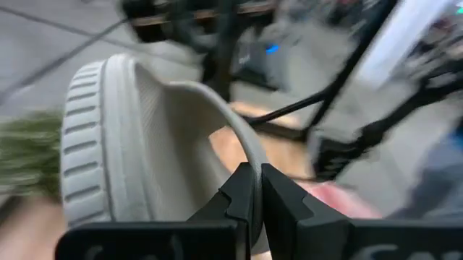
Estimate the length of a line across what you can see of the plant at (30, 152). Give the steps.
Actual size ≈ 15.1 cm
Edge pixels: (29, 194), (31, 113)
Size in the image = √((31 − 29)² + (194 − 113)²) = 81 px
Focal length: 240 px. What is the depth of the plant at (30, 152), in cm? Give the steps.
Distance from the camera = focal length × actual size / size in the image = 240 × 15.1 / 81 = 44.7 cm
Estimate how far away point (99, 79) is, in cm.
9.4
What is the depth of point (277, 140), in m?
0.87
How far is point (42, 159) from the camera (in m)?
0.41
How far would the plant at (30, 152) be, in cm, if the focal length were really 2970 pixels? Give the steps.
Distance from the camera = focal length × actual size / size in the image = 2970 × 15.1 / 81 = 553.7 cm
